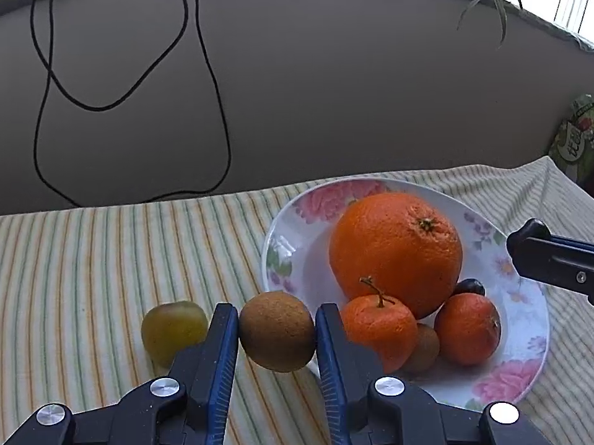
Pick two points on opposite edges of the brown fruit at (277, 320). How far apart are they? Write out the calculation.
Real size ≈ 2.5 cm
Edges: (277, 291), (277, 371)
Size in the image = 371 - 291 = 80 px
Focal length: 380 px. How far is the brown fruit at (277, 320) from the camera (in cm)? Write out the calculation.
Distance from the camera = focal length * real size / size in the image = 380 * 2.5 / 80 = 11.9 cm
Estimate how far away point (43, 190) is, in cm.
41.9
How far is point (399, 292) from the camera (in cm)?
17.3
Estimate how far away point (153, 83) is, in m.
0.392
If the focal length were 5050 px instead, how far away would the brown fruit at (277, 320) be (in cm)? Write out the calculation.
Distance from the camera = focal length * real size / size in the image = 5050 * 2.5 / 80 = 157.8 cm
